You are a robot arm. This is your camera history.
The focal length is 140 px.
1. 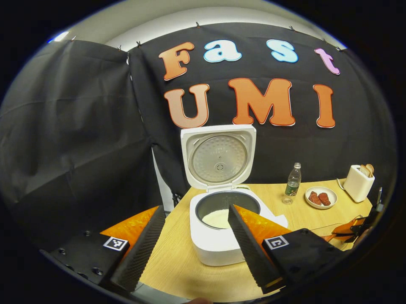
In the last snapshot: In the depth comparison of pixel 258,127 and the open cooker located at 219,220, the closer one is the open cooker located at 219,220.
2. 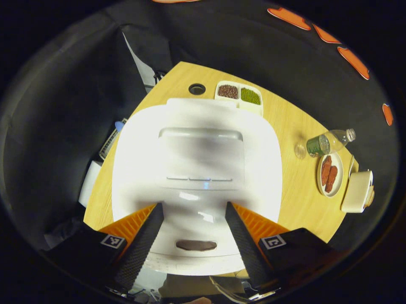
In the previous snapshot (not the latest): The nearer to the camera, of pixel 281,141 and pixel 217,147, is pixel 217,147.
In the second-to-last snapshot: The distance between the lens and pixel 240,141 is 0.407 m.
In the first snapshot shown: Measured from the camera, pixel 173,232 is 0.422 m away.
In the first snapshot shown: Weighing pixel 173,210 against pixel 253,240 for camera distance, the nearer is pixel 253,240.
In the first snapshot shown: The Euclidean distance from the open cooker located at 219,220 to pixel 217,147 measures 0.289 m.
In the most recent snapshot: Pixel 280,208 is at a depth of 0.316 m.
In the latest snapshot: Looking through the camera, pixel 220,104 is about 0.205 m away.
